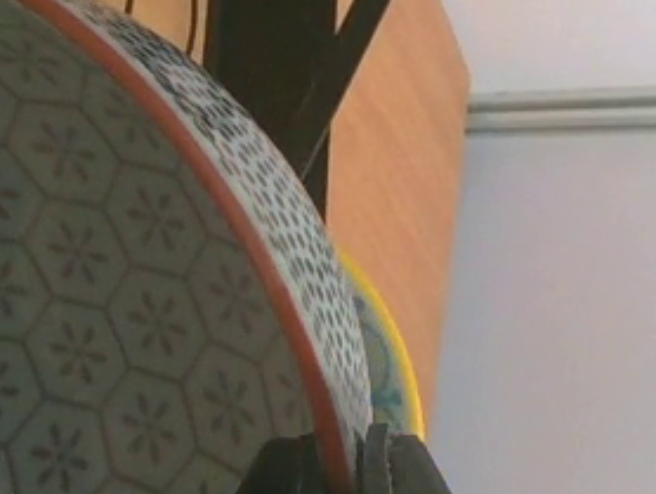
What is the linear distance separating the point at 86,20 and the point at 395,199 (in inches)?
19.65

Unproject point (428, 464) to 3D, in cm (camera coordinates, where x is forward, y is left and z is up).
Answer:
(8.5, -0.9, -1.9)

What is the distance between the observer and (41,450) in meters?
0.150

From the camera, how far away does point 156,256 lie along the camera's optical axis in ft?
0.449

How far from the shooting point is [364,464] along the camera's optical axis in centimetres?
8.4

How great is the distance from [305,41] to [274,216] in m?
0.223

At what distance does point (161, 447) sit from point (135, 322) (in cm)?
1.9

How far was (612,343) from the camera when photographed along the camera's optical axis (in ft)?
2.296

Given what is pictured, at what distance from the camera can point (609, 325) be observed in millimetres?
706

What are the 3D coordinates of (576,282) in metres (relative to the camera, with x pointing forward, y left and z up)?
(0.726, -0.194, -0.027)

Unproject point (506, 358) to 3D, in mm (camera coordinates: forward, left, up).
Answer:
(721, -136, -84)

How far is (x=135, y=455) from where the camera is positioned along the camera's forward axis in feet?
0.475

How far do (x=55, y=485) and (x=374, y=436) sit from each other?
7.8cm

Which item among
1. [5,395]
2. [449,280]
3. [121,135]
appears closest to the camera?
[121,135]

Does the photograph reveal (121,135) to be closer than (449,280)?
Yes

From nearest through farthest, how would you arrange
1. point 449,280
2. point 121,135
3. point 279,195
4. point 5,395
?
point 279,195
point 121,135
point 5,395
point 449,280

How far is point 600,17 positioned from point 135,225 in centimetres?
59.9

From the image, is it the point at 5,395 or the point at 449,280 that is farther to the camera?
the point at 449,280

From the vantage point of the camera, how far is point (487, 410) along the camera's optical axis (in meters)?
0.710

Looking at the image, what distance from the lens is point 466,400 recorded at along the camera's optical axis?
0.719 m

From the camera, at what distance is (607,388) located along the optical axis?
68.8cm

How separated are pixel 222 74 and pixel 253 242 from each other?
242mm
